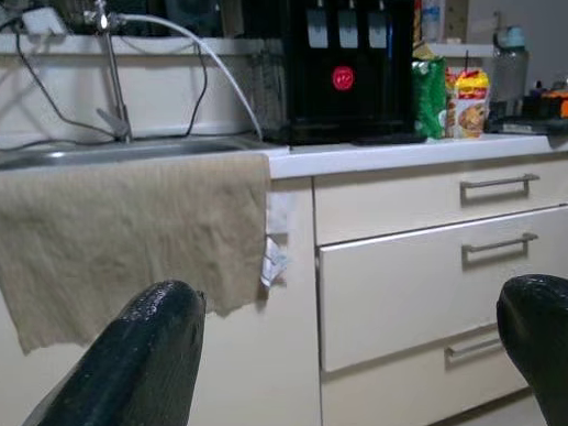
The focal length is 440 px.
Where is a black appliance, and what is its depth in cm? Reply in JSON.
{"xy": [333, 71], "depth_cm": 89.6}
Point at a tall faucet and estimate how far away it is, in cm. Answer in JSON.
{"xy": [120, 123], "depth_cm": 102.9}
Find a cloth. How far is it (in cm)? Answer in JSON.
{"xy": [71, 239], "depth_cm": 62.2}
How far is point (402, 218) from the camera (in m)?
0.856
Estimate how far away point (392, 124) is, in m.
0.921
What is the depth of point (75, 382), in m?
0.064
